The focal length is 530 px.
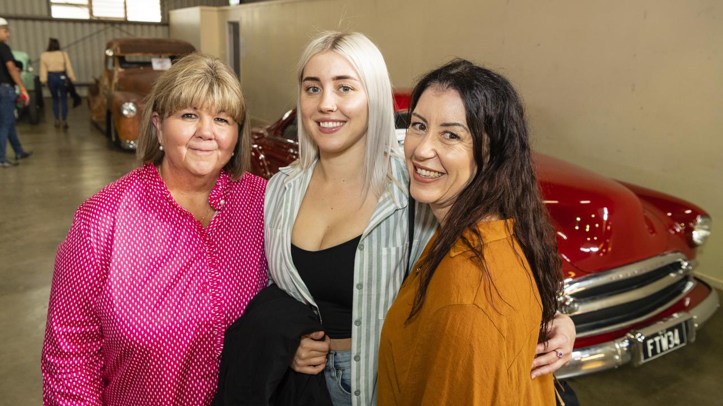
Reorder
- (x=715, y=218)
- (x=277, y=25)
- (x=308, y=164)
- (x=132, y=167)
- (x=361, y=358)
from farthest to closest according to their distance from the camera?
(x=277, y=25), (x=132, y=167), (x=715, y=218), (x=308, y=164), (x=361, y=358)

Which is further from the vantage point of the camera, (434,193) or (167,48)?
(167,48)

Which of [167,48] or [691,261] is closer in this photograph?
[691,261]

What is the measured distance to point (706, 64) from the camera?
165 inches

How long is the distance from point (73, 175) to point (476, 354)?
802cm

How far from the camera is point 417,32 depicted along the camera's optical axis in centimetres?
773

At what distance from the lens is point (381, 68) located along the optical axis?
171 cm

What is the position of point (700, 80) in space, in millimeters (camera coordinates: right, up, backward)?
(2709, 981, -4234)

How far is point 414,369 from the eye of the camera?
119 centimetres

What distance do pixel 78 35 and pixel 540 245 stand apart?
2001 centimetres

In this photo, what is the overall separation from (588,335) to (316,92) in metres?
1.89

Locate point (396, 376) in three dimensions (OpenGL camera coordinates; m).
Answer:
(0.08, -0.42, -1.28)

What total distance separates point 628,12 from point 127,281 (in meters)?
4.80

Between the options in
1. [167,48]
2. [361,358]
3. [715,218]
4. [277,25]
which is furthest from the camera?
[277,25]

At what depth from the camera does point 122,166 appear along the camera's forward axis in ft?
27.2

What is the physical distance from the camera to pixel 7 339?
139 inches

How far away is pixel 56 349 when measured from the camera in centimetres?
147

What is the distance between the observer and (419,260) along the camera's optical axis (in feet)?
4.50

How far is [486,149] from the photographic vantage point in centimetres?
125

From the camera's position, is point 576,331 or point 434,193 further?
point 576,331

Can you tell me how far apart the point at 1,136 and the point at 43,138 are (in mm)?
2866

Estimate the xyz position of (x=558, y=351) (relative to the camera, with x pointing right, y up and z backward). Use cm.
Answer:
(52, -39, -140)

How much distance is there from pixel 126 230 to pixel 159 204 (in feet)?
0.39
